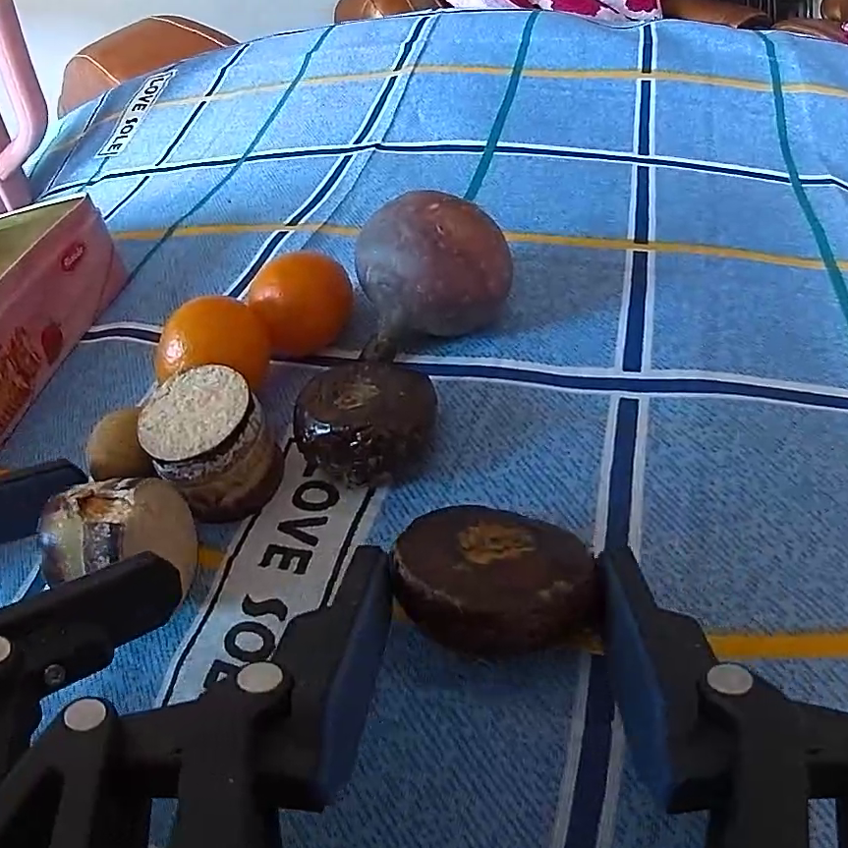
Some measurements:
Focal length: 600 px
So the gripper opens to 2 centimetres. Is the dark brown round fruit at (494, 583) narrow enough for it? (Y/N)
N
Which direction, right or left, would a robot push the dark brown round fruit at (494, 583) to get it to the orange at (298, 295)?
left
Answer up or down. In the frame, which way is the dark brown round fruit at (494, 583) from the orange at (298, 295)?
down
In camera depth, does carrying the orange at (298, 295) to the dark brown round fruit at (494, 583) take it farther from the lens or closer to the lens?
closer
